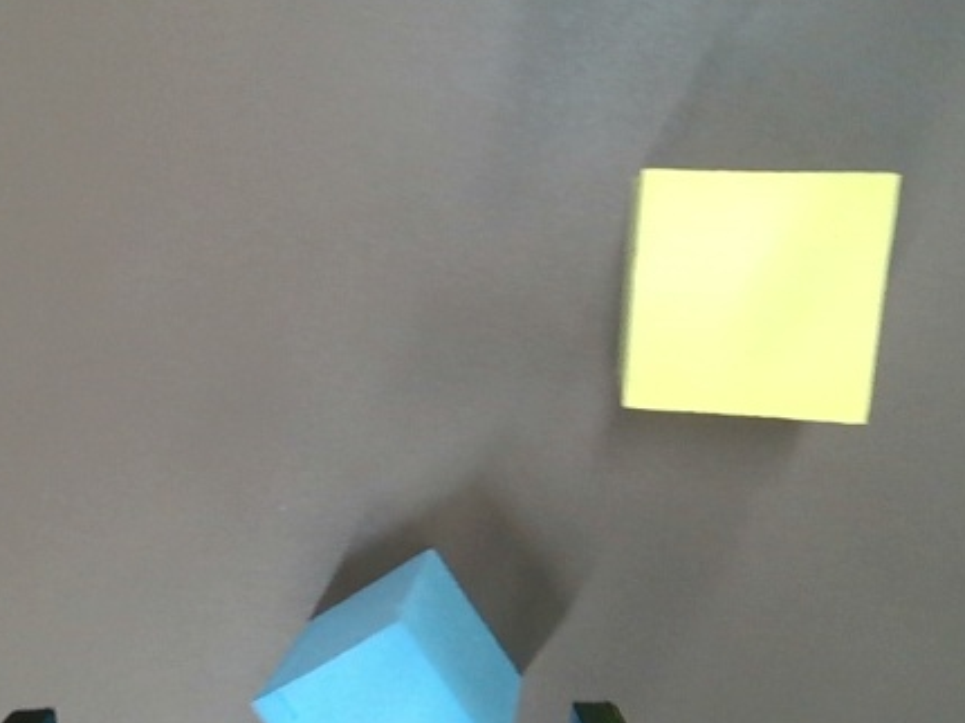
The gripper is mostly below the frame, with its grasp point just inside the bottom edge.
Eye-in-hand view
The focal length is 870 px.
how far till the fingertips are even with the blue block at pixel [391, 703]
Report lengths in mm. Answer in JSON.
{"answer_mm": 107}
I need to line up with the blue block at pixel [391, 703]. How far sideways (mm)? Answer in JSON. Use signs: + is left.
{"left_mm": -18}
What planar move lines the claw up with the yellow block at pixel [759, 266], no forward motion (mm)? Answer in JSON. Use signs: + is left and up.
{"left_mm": -109, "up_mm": 87}
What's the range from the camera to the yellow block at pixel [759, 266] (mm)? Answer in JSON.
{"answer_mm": 219}
